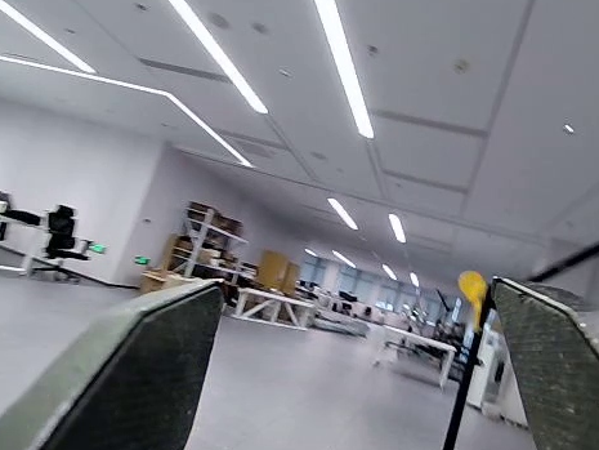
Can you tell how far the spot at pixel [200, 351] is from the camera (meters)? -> The depth is 0.091 m.
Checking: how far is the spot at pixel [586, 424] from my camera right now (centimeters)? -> It's roughly 5.5 cm from the lens.
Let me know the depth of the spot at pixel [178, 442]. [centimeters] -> I'd say 7.9 cm.
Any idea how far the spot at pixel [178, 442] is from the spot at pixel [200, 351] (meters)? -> I'd say 0.019 m.
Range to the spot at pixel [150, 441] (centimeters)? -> Roughly 6.8 cm.
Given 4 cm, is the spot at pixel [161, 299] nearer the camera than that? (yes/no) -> no
